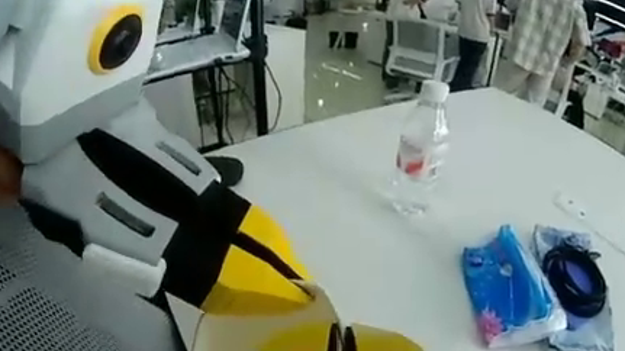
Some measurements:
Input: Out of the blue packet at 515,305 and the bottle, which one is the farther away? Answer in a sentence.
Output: The bottle is farther.
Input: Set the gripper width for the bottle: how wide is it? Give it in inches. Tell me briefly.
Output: Somewhere near 2 inches.
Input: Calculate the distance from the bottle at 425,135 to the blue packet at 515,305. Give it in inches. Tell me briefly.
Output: Just about 8 inches.
